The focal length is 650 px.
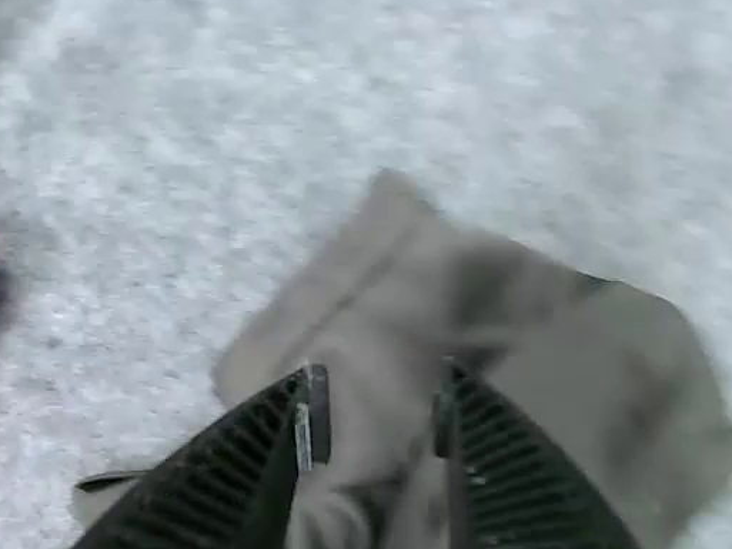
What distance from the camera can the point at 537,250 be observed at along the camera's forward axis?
230 mm

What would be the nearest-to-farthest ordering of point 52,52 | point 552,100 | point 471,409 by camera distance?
1. point 471,409
2. point 52,52
3. point 552,100

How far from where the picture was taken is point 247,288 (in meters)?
0.21

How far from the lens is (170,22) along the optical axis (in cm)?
19.5

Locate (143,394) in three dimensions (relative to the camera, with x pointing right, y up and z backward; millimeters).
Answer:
(-70, -38, -202)

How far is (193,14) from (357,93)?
0.06 metres

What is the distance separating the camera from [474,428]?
10.6cm

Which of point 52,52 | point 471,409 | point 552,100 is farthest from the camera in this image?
point 552,100

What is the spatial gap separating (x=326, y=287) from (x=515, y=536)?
13.7 centimetres

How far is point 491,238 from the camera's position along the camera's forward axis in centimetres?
22.3

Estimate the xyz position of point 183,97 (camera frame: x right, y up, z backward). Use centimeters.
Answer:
(-5.6, 5.4, -19.8)

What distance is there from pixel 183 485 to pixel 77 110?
0.14 m

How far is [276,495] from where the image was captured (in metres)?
0.10

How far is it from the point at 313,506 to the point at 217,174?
111mm

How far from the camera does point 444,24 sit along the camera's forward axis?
21.5 centimetres

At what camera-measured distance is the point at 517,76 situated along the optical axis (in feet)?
0.73

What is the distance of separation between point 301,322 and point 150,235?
55 mm

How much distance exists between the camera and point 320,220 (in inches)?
8.31

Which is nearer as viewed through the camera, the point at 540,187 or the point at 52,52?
the point at 52,52

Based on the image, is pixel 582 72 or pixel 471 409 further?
pixel 582 72

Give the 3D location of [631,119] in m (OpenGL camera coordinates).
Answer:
(0.095, 0.056, -0.235)

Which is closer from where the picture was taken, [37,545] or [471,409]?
[471,409]
